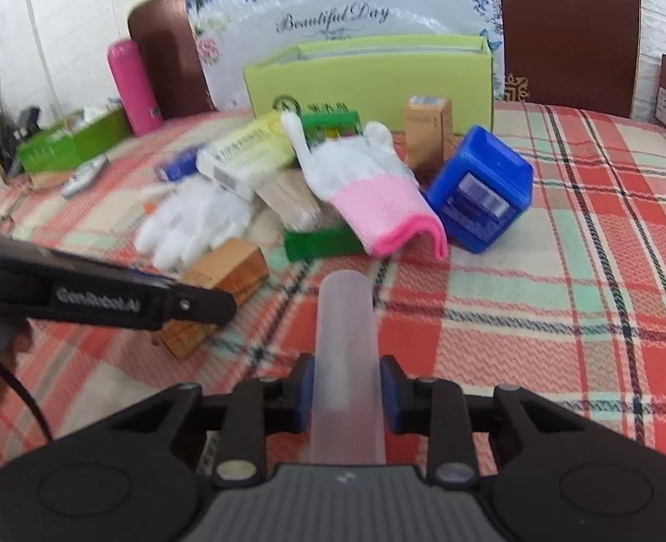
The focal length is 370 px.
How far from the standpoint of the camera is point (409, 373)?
6.90 inches

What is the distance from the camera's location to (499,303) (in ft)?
0.65

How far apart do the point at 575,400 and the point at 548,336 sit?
0.04 meters

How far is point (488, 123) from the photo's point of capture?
1.112 ft

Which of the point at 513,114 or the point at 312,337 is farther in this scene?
the point at 513,114

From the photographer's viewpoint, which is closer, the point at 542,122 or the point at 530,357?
the point at 530,357

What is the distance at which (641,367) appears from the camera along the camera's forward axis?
0.473 feet

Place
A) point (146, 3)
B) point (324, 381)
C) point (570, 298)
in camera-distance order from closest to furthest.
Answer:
1. point (324, 381)
2. point (570, 298)
3. point (146, 3)

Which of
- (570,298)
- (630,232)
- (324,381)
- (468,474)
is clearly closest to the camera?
(468,474)

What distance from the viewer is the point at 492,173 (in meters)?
0.19

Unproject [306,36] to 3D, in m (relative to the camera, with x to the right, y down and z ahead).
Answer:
(-0.042, -0.345, 0.473)

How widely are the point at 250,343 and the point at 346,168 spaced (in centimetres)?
12.2

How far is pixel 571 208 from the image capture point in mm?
252

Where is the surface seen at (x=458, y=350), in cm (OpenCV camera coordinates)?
(6.4, 4.1, 18.0)

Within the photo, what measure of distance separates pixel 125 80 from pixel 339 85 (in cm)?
44.3

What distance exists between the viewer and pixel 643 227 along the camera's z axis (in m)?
0.22

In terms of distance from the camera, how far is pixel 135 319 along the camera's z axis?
0.12m

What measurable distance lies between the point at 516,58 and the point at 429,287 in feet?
1.32

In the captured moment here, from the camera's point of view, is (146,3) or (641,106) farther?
(146,3)

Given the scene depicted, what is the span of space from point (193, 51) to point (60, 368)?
0.55 metres

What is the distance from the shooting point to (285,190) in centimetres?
25.4

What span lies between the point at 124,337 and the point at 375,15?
487 mm

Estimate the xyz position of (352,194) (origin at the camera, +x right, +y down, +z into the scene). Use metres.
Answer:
(0.011, -0.044, 0.213)
